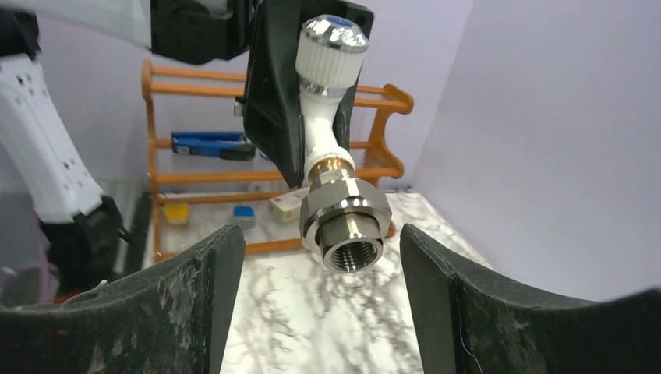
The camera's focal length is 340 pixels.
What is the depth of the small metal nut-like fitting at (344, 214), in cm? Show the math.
Real size ≈ 4.2 cm
Opposite edges: (332, 269), (354, 176)
Size in the image = √((354 − 332)² + (269 − 176)²) = 96 px
Distance from the camera = focal length × real size / size in the image = 340 × 4.2 / 96 = 14.9 cm
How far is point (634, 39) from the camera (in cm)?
52.1
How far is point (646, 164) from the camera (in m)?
0.513
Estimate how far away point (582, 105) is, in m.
0.592
